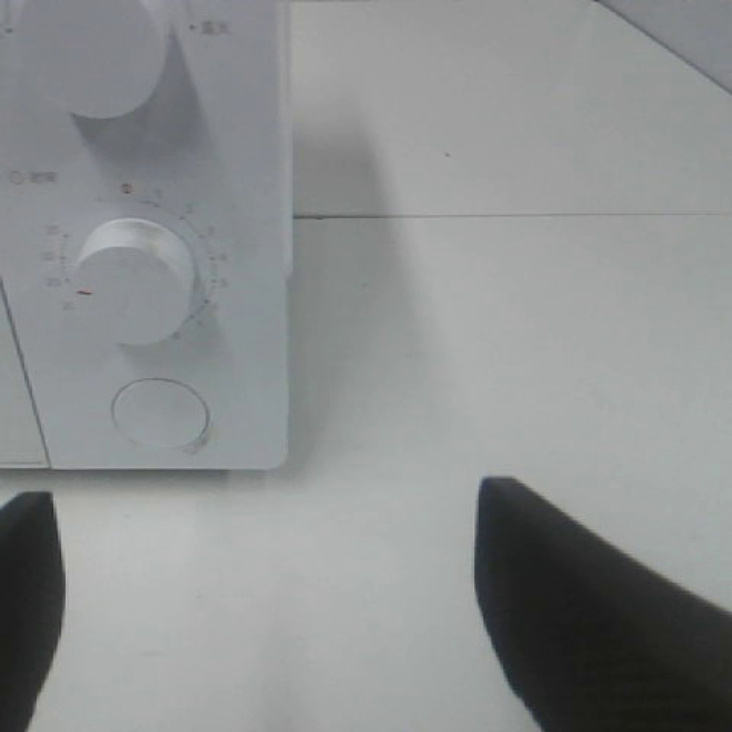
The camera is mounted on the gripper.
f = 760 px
For someone being photographed and looking back at this camera, is the round door button at (159,412) on their left or right?
A) right
B) left
Answer:
A) right
To push the microwave at (31,209) off the farther of the photo's left and right edges, which side of it do I poke, left or right?
A) right
B) left
Answer:
B) left
If an object sitting exactly at the photo's centre swapped places with the microwave at (31,209), which way would the microwave at (31,209) move, right or left?
A) right
B) left
Answer:
A) right
